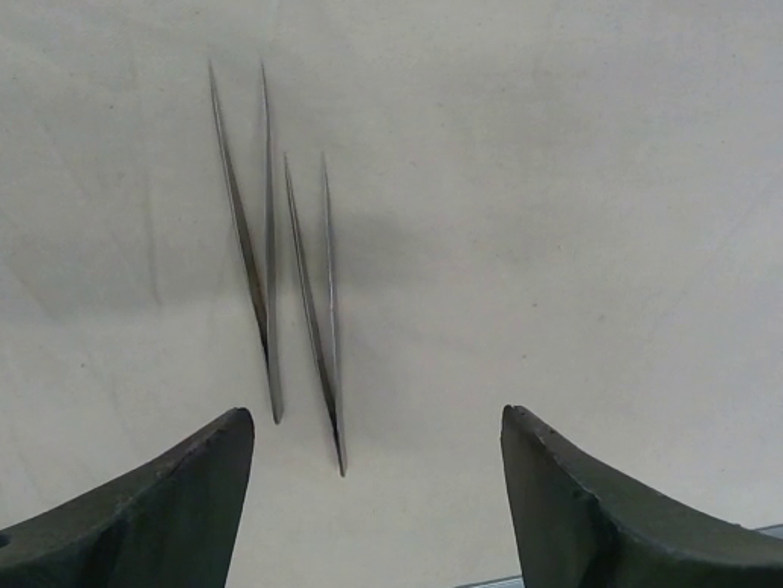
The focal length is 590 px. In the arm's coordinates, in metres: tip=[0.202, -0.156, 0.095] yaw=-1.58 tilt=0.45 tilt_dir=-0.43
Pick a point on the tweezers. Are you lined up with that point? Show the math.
Tweezers: pixel (264, 303)
Where the gripper would land: (343, 292)
Offset right in the image ≈ -0.029 m
Offset up in the image ≈ -0.001 m
Image right, in the arm's axes = (cos(yaw), sin(yaw)) = (cos(-1.58), sin(-1.58)) = (-0.009, -1.000)
Image up, in the arm's axes = (-sin(yaw), cos(yaw)) = (1.000, -0.009)
Move = offset right · image right + offset up · image up = -0.029 · (-0.009, -1.000) + (-0.001) · (1.000, -0.009) = (-0.001, 0.029) m
New position = tip + move = (0.202, -0.156) + (-0.001, 0.029) = (0.201, -0.127) m
Distance to move = √((-0.001)² + 0.029²) = 0.029 m
Lined up (within 0.02 m)? 0.029 ≥ 0.02, so no
